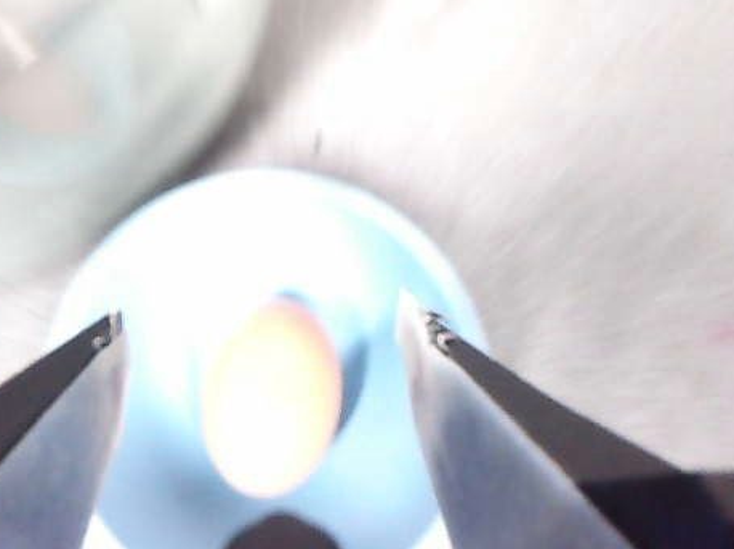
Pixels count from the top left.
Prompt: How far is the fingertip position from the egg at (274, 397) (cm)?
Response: 9

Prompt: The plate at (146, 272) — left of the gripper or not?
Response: Yes

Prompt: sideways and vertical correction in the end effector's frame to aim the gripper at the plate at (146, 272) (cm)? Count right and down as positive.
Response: (-4, 3)

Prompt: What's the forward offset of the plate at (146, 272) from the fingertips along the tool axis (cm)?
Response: 8

